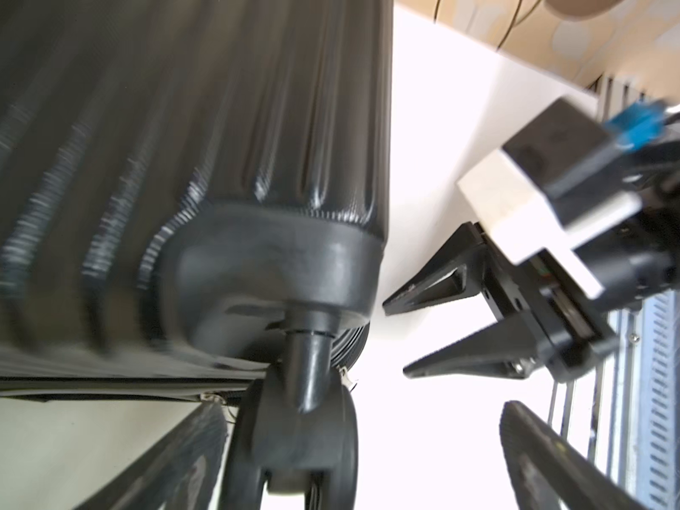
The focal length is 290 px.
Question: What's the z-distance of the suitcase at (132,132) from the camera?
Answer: 10.8 cm

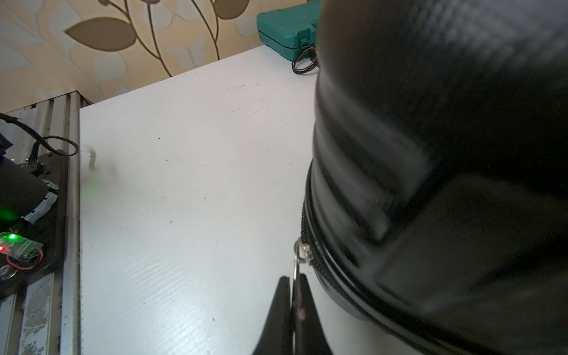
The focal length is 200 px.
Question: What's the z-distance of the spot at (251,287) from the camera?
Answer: 18.9 cm

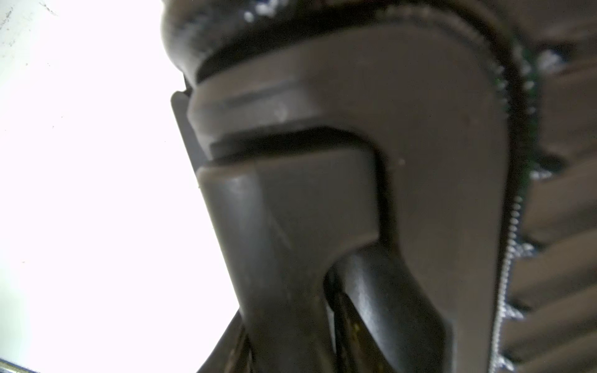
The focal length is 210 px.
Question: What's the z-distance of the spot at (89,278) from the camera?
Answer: 22.9 cm

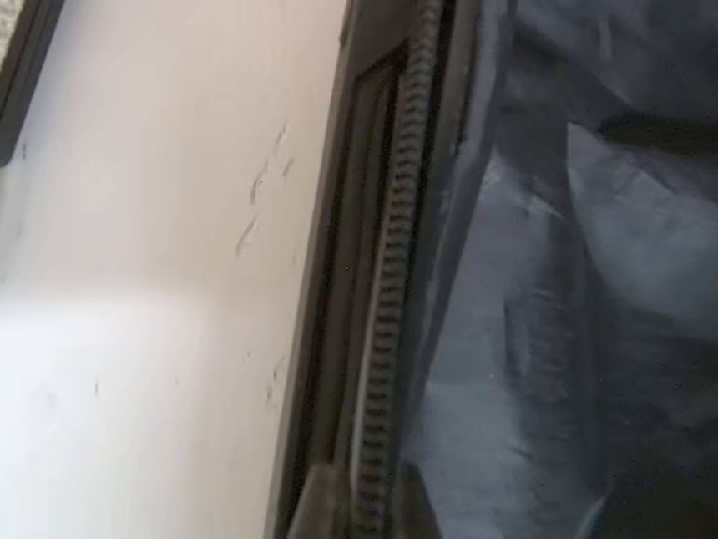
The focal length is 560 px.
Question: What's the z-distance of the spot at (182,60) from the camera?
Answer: 18.0 cm

